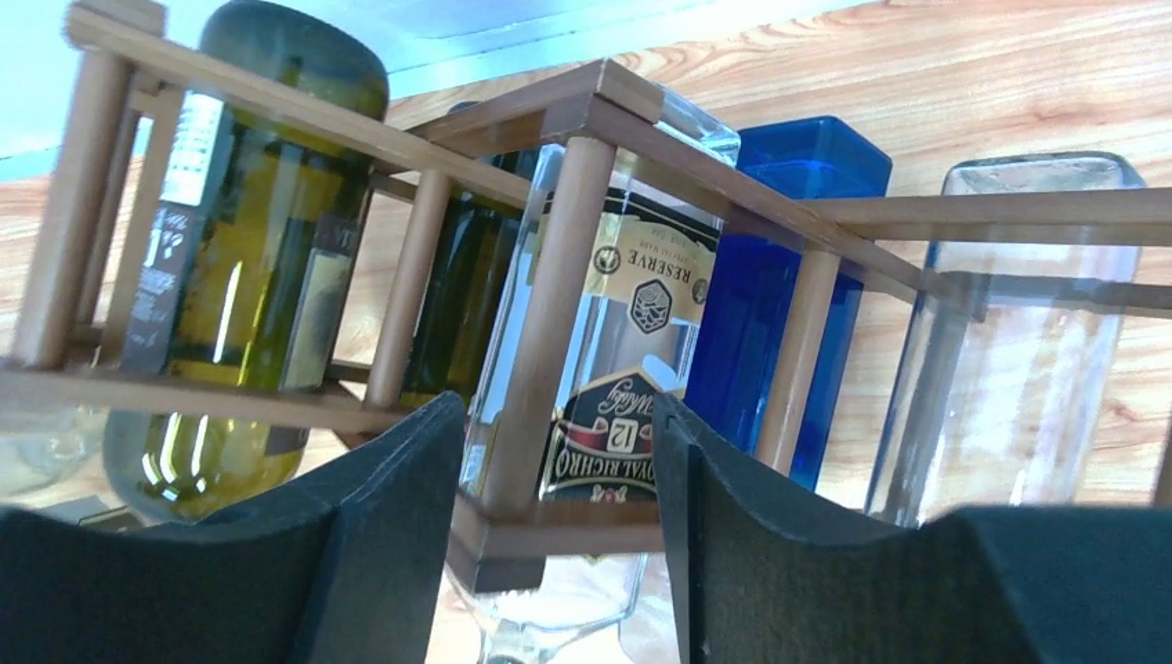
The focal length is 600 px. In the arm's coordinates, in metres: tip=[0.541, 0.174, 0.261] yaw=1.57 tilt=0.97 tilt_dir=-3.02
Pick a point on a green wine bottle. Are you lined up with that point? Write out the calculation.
Green wine bottle: pixel (266, 190)
Going straight down, the gripper lands at: (558, 406)
Offset right in the image ≈ -0.119 m
Offset up in the image ≈ 0.077 m
Image right, in the arm's axes = (cos(yaw), sin(yaw)) = (cos(1.57), sin(1.57)) = (0.001, 1.000)
Image up, in the arm's axes = (-sin(yaw), cos(yaw)) = (-1.000, 0.001)
Move = offset right × image right + offset up × image up = -0.119 × (0.001, 1.000) + 0.077 × (-1.000, 0.001) = (-0.077, -0.119) m
Goal = tip + move = (0.541, 0.174) + (-0.077, -0.119) = (0.464, 0.055) m
Length of the move = √((-0.077)² + (-0.119)²) = 0.142 m
Lined up (within 0.02 m)? 0.142 ≥ 0.02, so no
